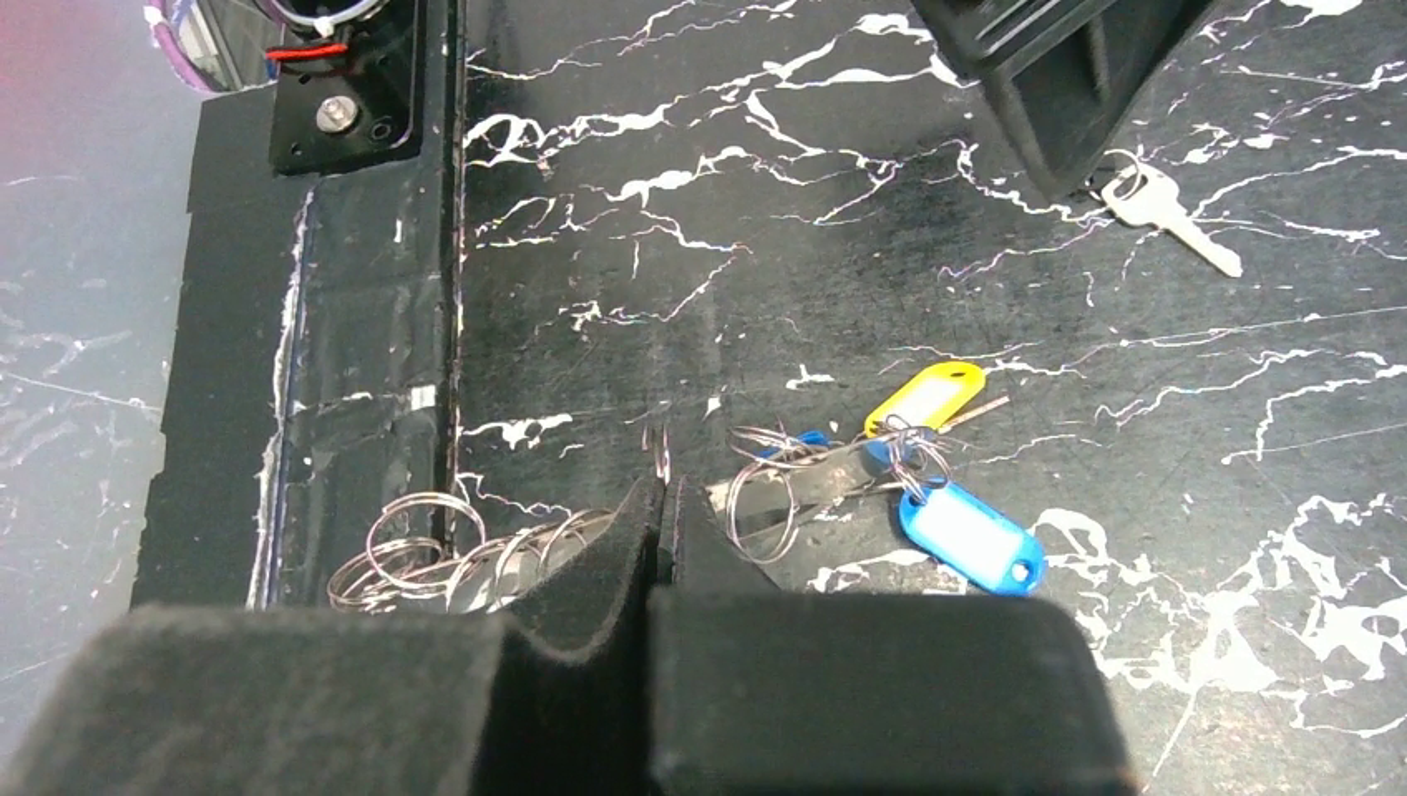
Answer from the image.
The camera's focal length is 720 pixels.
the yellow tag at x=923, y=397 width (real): 0.7 inches
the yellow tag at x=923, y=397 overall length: 1.5 inches
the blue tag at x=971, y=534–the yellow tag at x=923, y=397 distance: 1.9 inches
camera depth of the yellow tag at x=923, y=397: 9.6 inches
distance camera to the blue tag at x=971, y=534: 8.7 inches
